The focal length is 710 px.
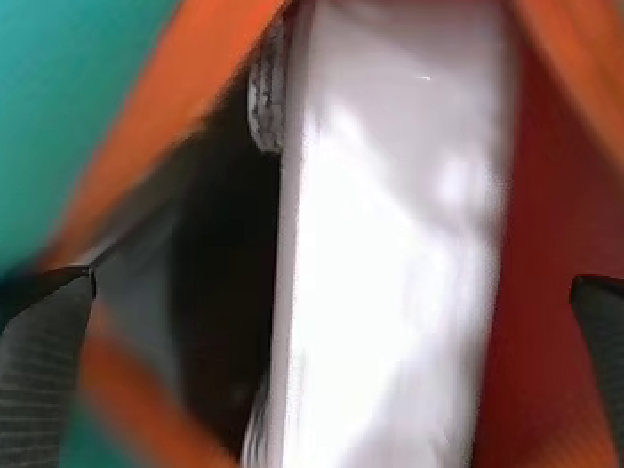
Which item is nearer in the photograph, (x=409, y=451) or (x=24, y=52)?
(x=24, y=52)

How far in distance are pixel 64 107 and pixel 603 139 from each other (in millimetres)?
61

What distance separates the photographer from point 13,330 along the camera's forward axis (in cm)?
7.3

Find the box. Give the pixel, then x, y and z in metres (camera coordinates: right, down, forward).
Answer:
[383,248], at (0.009, 0.002, 0.094)

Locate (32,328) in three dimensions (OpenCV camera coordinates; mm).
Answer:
(-31, 11, 77)

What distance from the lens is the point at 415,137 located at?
90 mm

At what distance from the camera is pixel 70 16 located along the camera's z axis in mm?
70

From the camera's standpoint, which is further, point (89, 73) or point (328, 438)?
point (328, 438)

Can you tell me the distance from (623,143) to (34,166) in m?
0.067

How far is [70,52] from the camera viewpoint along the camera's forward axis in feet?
0.236

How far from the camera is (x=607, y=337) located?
0.091 metres

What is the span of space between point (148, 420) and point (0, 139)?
0.053m

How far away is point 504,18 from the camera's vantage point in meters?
0.089

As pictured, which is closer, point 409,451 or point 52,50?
point 52,50

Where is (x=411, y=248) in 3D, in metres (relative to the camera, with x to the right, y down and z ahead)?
(0.013, 0.002, 0.093)

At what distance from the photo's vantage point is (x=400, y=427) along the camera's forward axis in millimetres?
99

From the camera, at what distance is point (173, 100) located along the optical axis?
3.15 inches
